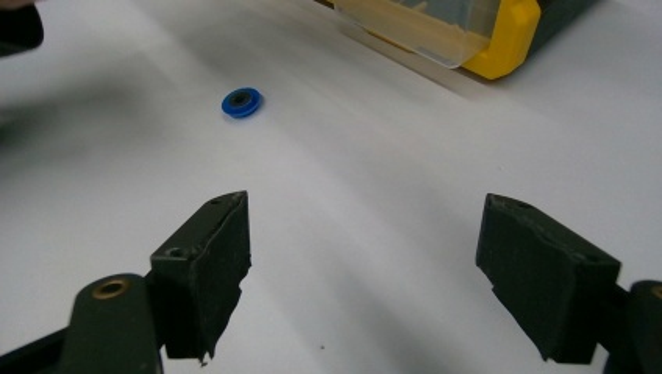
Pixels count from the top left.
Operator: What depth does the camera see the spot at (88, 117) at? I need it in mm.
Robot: about 280 mm
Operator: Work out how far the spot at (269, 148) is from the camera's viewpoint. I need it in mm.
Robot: about 225 mm
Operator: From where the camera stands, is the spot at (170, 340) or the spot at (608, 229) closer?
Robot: the spot at (170, 340)
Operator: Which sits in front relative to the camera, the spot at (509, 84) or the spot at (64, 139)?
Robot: the spot at (509, 84)
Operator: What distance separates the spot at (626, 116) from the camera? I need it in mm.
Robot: about 196 mm
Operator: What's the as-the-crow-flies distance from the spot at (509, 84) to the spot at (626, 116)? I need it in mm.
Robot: about 66 mm
